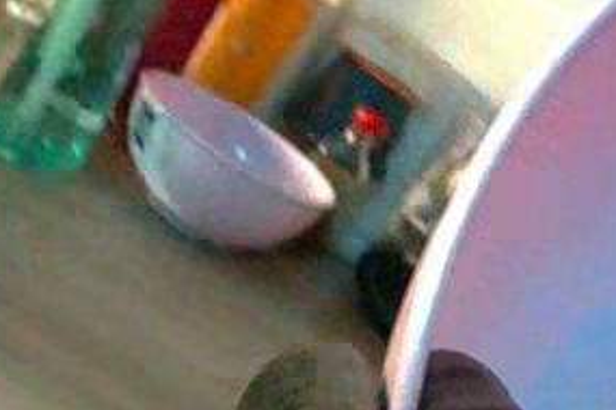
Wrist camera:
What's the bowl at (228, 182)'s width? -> 4.8 in
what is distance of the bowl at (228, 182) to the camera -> 19.3 in
